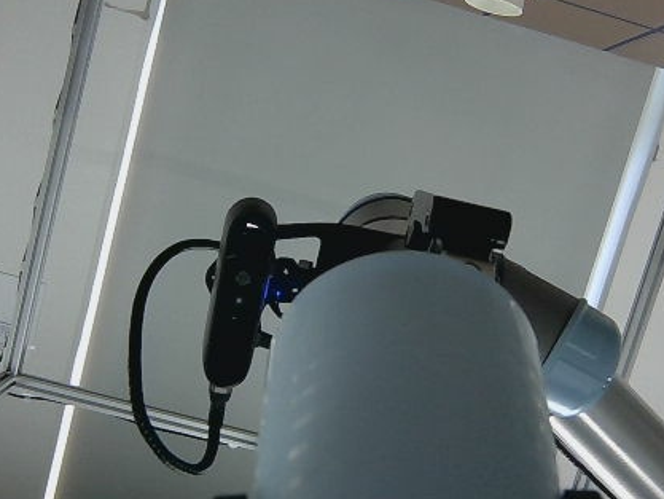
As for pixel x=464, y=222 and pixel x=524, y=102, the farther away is pixel x=524, y=102.
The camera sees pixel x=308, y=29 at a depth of 2.50 m.
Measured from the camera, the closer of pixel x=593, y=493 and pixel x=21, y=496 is pixel x=593, y=493.
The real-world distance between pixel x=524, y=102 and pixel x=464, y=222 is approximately 2.41 m.
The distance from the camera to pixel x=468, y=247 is 0.25 m.
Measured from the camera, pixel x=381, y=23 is 2.49 m away.
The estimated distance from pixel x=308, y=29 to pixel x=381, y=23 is 0.25 m.
